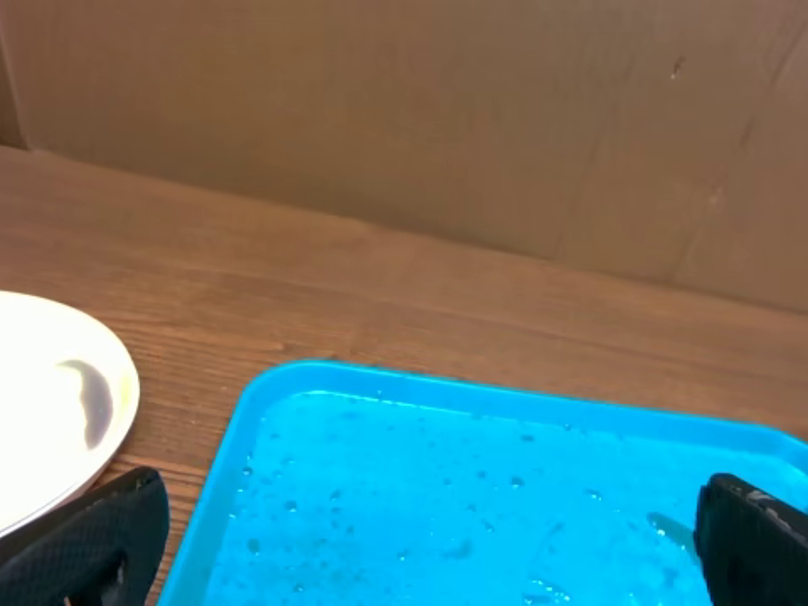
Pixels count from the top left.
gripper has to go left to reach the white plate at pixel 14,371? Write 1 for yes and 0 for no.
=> 1
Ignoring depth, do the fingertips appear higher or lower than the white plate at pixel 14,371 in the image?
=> Lower.
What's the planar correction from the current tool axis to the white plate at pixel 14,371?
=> 23.8 centimetres to the left / 9.7 centimetres down.
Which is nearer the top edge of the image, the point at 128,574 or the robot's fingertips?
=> The robot's fingertips.
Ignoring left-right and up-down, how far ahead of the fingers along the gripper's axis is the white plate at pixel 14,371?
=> 18.8 centimetres.
